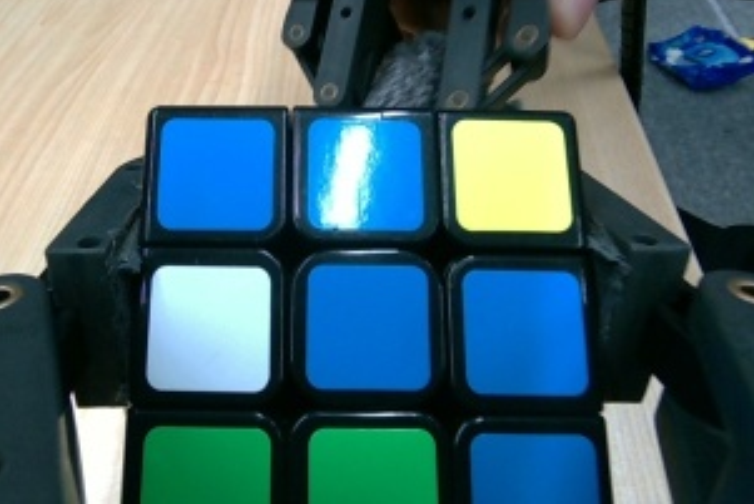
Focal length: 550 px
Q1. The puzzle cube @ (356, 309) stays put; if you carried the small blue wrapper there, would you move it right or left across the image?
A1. Left

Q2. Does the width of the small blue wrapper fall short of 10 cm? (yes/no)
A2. No

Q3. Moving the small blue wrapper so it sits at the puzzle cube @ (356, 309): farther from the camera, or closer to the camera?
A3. Closer

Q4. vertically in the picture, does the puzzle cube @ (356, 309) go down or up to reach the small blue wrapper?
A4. Up

